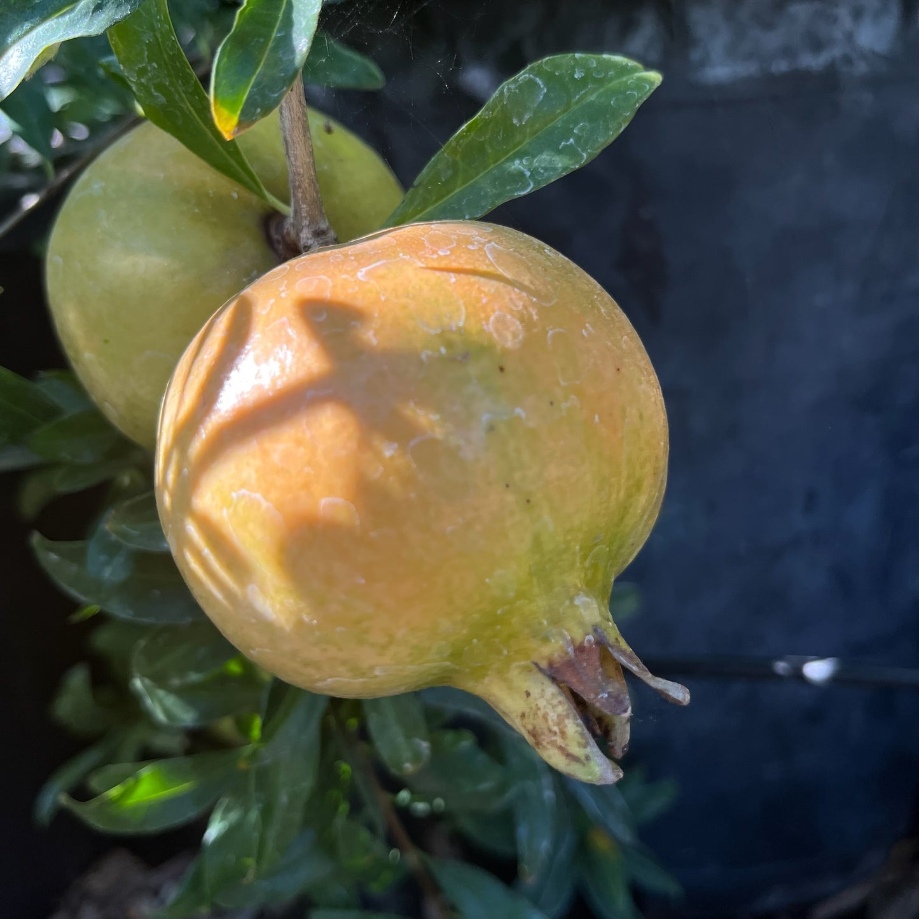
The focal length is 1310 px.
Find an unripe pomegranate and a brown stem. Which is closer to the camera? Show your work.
Unripe pomegranate: pixel (423, 479), depth ~ 19.8 cm
Brown stem: pixel (303, 177), depth ~ 24.2 cm
Compare the depths: 19.8 < 24.2
Answer: unripe pomegranate
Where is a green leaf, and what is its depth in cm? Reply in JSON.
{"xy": [528, 135], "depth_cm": 24.2}
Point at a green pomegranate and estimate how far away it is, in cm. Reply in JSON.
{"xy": [181, 252], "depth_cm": 25.5}
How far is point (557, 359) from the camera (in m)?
0.21
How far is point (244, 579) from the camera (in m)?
0.21
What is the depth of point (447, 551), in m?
0.20
